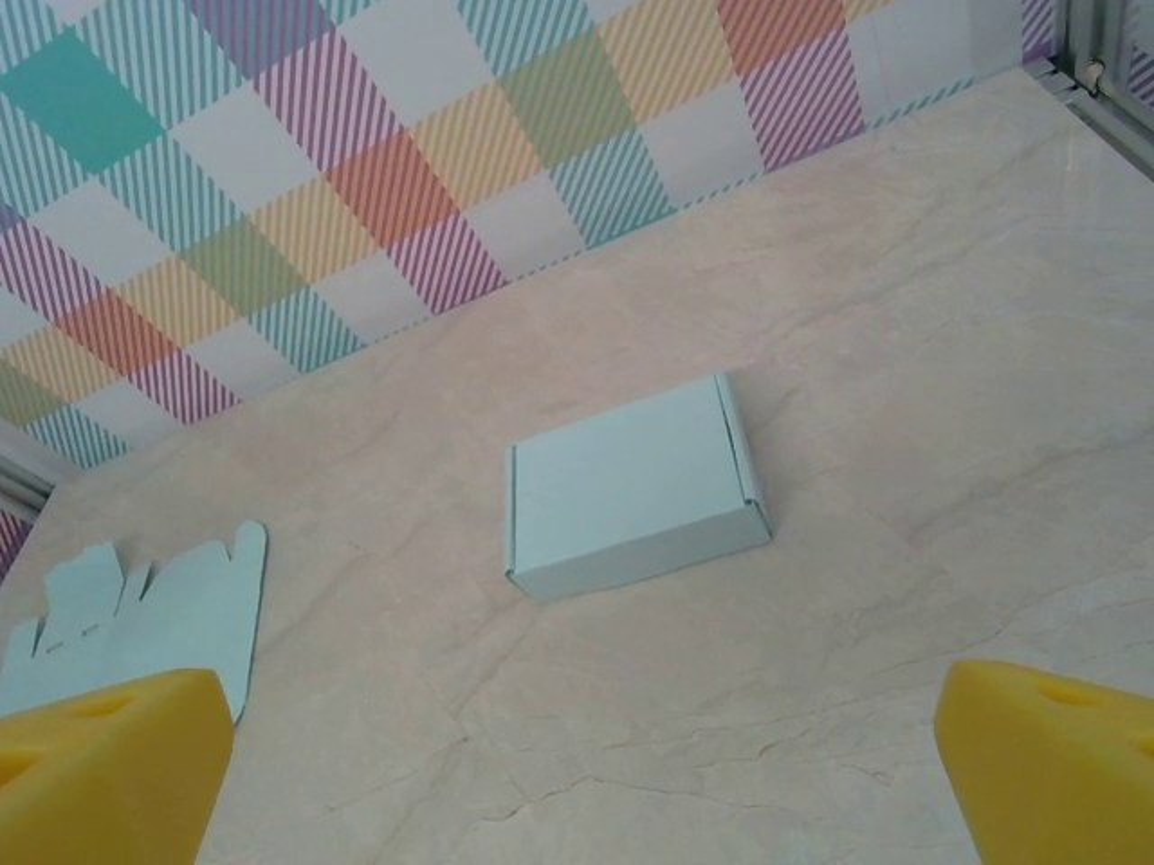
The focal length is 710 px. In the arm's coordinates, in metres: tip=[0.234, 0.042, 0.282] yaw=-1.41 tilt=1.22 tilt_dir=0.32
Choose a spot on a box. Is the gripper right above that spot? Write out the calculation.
Box: pixel (631, 487)
Where the gripper would land: below the image
Offset right in the image ≈ -0.069 m
Offset up in the image ≈ 0.219 m
Image right, in the arm's axes = (cos(yaw), sin(yaw)) = (cos(-1.41), sin(-1.41)) = (0.160, -0.987)
Image up, in the arm's axes = (-sin(yaw), cos(yaw)) = (0.987, 0.160)
Move = offset right × image right + offset up × image up = -0.069 × (0.160, -0.987) + 0.219 × (0.987, 0.160) = (0.205, 0.103) m
Target = tip + move = (0.234, 0.042) + (0.205, 0.103) = (0.439, 0.145) m
Length of the move = √(0.205² + 0.103²) = 0.229 m
Lined up (within 0.02 m)? 0.229 ≥ 0.02, so no
